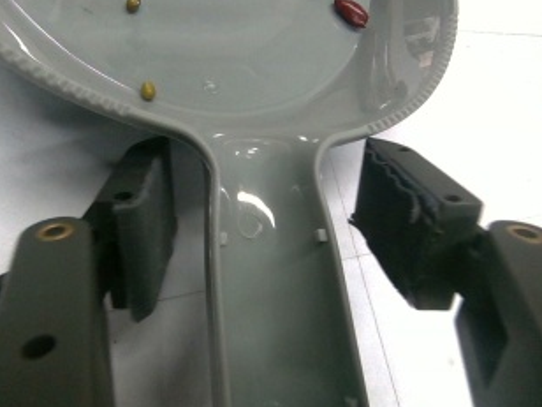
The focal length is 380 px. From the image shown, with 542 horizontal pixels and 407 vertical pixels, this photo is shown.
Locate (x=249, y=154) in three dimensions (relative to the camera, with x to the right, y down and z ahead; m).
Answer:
(-0.005, -0.012, 0.091)

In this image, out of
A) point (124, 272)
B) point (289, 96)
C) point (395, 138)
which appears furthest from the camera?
point (395, 138)

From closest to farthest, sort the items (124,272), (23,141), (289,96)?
(124,272)
(23,141)
(289,96)

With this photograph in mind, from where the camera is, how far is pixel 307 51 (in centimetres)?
13.1

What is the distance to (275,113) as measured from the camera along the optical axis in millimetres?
113

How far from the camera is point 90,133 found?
0.103 meters

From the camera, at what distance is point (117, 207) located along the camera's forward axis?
64 millimetres

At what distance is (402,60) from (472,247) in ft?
0.229

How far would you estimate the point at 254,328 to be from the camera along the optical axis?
7.7cm

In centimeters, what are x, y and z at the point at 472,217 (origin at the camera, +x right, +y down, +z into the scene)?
(3.7, 0.3, 7.2)

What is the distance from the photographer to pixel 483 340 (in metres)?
0.066

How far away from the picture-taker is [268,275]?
0.268 feet

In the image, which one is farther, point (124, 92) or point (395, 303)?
point (395, 303)

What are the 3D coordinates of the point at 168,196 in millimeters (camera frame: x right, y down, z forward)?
(-24, -2, 86)

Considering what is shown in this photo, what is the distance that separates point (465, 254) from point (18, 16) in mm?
117

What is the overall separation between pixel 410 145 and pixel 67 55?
0.121m

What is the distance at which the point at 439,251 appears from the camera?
7.4 cm

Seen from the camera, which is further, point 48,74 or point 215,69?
point 215,69

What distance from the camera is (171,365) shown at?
0.095 metres

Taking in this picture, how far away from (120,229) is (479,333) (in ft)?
0.210

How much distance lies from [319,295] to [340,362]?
0.044 ft

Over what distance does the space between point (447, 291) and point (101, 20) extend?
109 mm

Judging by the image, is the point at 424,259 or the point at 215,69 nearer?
the point at 424,259
